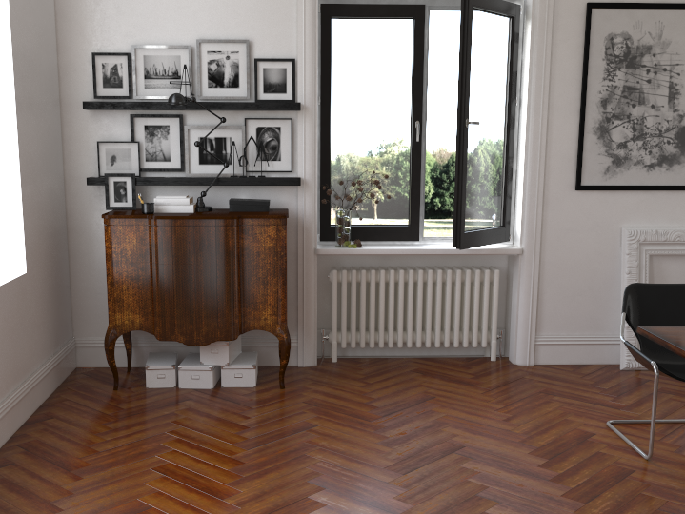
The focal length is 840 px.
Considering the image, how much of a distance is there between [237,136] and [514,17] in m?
2.22

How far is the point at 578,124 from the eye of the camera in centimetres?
631

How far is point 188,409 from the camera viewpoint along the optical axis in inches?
209

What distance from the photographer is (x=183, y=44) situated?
6056mm

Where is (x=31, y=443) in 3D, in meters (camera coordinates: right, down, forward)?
(-1.76, 1.05, 4.67)

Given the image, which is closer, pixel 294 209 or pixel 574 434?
pixel 574 434

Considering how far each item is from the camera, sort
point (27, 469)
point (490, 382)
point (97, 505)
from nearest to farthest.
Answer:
point (97, 505) < point (27, 469) < point (490, 382)

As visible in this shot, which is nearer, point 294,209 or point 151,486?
point 151,486

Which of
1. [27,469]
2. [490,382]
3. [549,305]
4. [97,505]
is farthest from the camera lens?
[549,305]

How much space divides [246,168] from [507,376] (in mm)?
2437

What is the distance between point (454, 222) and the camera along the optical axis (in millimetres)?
6056

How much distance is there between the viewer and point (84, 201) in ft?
20.2

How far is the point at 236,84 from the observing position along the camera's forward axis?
608cm

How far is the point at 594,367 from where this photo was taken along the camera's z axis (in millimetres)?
6448

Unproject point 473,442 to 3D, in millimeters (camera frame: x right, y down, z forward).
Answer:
(750, 1056, 4781)

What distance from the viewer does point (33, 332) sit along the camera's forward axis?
5303mm

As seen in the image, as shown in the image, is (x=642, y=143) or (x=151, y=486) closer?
(x=151, y=486)

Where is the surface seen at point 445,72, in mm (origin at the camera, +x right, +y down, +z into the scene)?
(1131, -2024, 9510)

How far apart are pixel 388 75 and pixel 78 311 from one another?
2.92 meters

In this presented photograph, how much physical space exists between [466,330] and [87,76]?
3.38m

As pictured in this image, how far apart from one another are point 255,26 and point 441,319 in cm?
264

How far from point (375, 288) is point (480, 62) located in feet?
6.22

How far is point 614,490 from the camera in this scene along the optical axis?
13.5 feet
